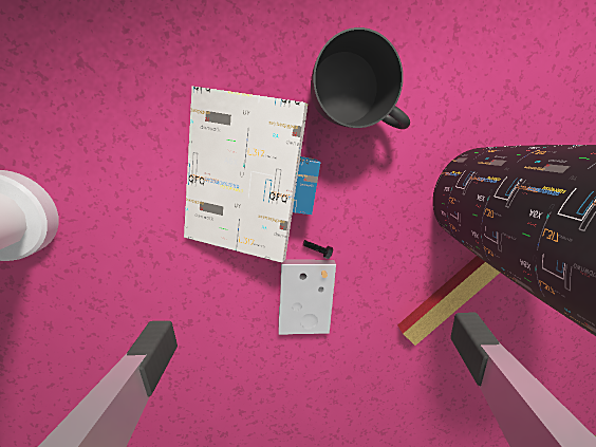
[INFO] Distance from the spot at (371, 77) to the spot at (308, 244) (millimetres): 194
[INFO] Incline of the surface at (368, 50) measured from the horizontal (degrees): 85
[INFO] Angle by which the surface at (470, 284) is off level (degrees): 0
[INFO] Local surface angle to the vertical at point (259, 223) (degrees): 68
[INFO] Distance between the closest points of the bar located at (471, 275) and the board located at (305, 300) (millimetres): 98
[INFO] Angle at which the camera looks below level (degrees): 73
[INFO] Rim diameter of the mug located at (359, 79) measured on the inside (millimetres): 77
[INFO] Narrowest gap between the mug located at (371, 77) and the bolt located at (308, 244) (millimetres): 134
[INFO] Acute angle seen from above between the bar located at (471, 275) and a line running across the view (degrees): 44
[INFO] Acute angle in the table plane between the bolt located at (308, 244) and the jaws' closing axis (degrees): 26
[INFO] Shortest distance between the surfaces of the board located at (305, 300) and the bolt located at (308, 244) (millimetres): 5
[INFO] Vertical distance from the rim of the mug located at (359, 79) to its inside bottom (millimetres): 57
